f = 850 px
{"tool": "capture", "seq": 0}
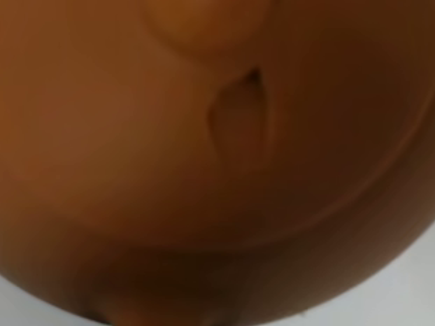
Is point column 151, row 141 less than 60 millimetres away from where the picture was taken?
no
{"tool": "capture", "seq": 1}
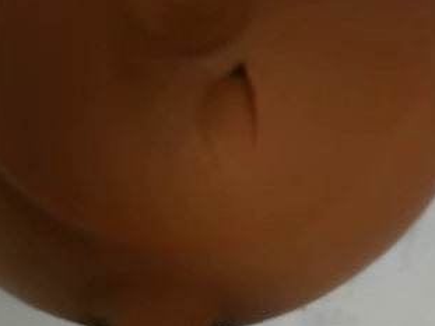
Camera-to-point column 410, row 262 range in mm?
250
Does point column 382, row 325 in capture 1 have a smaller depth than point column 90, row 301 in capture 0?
no
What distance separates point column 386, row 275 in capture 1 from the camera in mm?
252
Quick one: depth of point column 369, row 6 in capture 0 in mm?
92
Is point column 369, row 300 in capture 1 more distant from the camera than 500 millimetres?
no
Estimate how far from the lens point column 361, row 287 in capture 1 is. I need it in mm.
254
